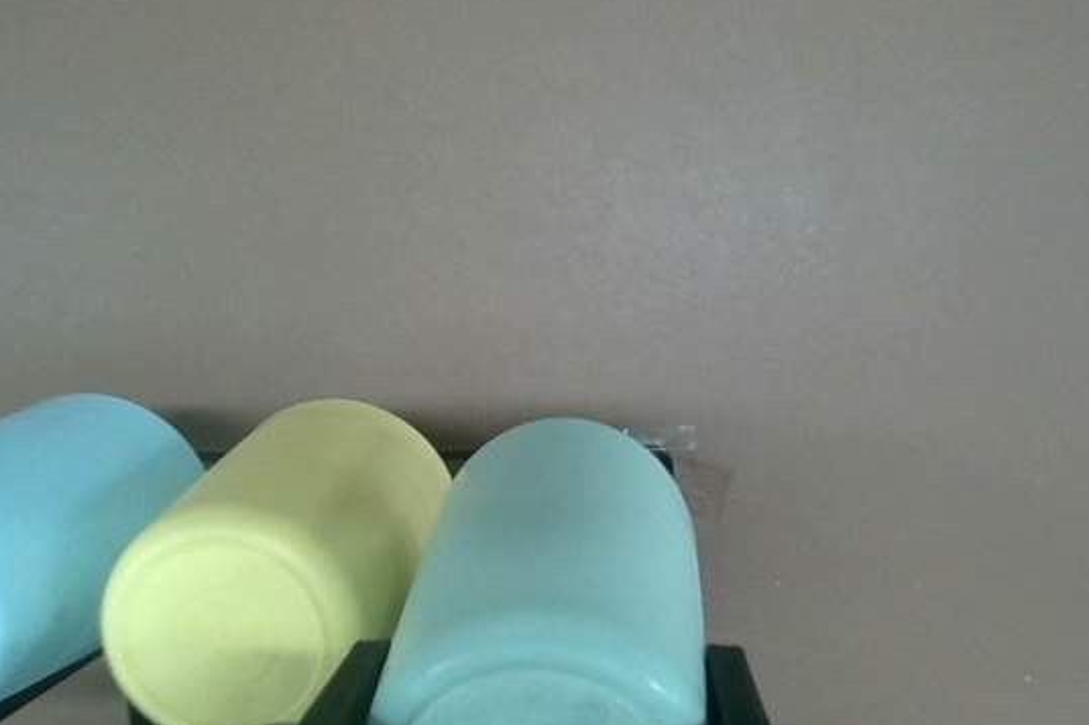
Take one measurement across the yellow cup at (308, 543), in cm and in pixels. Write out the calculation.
Physical size ≈ 10.2 cm
Edge pixels: (135, 705), (423, 437)
Size in the image = sqrt((423 - 135)^2 + (705 - 437)^2) = 393 px
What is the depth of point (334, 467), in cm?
20.1
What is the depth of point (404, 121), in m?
0.313
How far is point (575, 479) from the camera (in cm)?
17.0
